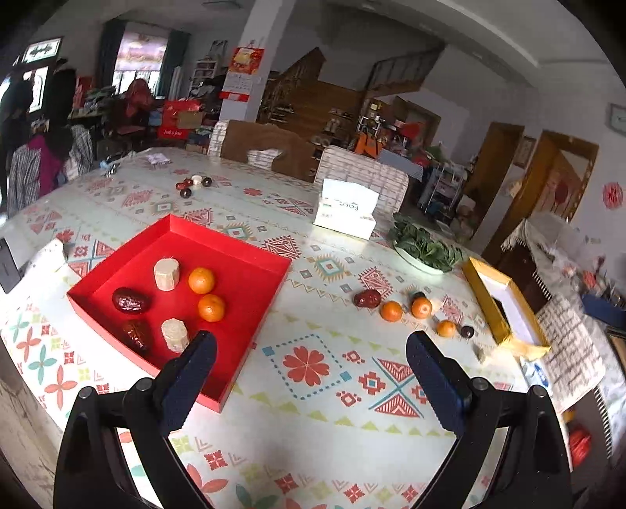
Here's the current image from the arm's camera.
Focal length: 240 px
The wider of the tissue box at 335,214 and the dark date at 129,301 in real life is the tissue box.
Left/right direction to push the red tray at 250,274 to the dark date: left.
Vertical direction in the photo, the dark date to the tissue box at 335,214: up.
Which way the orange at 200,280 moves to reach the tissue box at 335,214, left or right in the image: right.
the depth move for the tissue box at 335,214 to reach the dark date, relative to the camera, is closer
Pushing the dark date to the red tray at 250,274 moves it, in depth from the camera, farther
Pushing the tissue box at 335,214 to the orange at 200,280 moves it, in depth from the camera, closer
